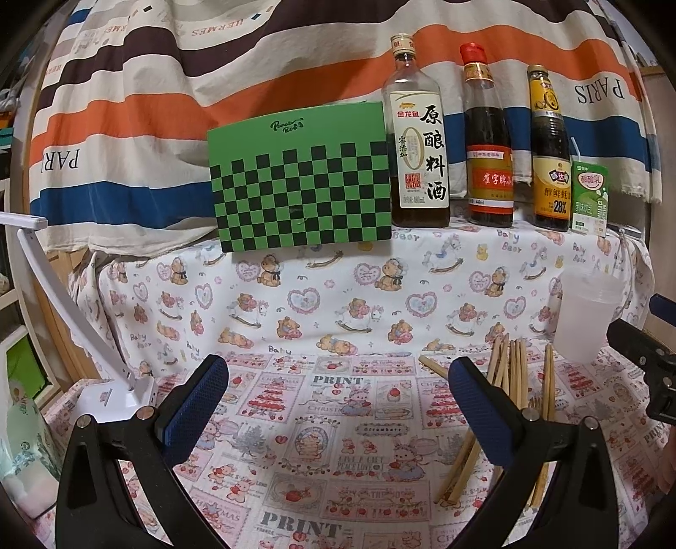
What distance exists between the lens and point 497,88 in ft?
0.767

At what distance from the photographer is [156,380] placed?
295 millimetres

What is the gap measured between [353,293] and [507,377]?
195 mm

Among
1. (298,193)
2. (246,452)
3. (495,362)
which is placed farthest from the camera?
(495,362)

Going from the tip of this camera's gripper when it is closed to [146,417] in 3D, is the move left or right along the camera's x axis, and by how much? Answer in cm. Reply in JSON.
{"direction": "left", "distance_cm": 6.1}

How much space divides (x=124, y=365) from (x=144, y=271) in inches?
5.64

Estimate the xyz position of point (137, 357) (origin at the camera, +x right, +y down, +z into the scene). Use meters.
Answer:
(-0.321, 0.122, 0.315)

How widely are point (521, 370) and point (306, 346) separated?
258mm

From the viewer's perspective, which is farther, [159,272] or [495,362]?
[159,272]

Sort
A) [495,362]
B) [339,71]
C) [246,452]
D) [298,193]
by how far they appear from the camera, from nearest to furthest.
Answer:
[246,452] < [298,193] < [495,362] < [339,71]

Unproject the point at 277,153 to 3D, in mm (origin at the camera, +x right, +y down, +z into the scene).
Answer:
(-54, -116, 211)

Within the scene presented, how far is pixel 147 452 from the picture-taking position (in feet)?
0.148

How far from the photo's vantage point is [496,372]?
23.6 cm

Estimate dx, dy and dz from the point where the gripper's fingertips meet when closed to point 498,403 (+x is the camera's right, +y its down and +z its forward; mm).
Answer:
(53, 5, -64)

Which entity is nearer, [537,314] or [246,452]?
[246,452]

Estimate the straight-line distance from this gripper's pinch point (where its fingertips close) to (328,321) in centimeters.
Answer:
16.3

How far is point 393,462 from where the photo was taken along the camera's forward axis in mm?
160

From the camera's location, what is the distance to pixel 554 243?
23.6cm

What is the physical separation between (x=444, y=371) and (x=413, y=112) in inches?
11.30

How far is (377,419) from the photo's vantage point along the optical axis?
0.206 m

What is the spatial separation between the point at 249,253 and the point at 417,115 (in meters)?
0.240

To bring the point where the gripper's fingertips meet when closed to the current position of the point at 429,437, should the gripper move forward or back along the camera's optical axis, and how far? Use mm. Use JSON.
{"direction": "forward", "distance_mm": 46}

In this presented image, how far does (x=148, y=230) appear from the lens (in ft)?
0.926

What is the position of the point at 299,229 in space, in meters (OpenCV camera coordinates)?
(-0.035, -0.049, 0.238)

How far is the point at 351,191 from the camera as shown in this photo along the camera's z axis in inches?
8.71

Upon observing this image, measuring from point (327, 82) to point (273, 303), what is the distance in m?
0.303

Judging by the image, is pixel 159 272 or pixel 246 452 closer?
pixel 246 452
